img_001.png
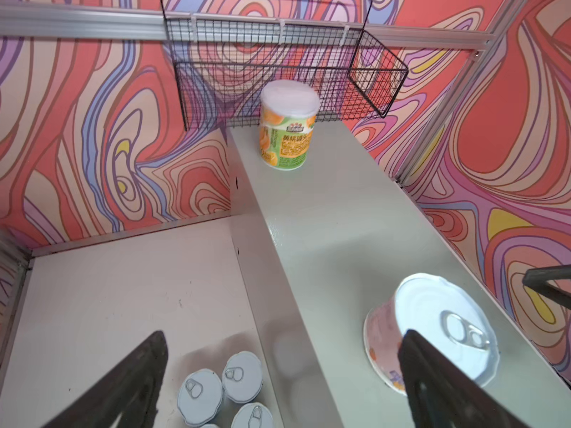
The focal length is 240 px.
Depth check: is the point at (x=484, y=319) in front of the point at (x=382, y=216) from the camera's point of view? Yes.
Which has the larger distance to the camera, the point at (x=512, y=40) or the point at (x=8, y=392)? The point at (x=512, y=40) is further away.
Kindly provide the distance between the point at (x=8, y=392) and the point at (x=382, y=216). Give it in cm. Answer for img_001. 70 centimetres
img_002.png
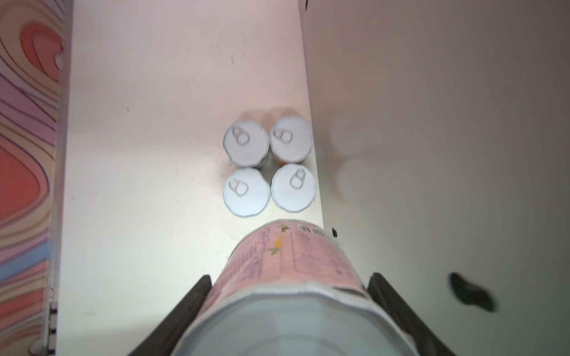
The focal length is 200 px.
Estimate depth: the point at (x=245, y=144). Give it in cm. Close to 33 centimetres.
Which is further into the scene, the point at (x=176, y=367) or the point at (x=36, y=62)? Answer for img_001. The point at (x=176, y=367) is further.
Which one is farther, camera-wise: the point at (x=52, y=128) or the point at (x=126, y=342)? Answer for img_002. I think the point at (x=52, y=128).
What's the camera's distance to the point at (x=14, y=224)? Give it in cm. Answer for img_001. Somewhere near 53 centimetres.
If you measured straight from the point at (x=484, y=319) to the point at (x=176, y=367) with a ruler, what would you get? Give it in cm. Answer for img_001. 52 centimetres
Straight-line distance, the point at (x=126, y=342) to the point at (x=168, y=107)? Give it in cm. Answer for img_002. About 39 centimetres, straight-line.
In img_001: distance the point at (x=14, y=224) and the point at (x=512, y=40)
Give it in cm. Best guess: 125 centimetres.
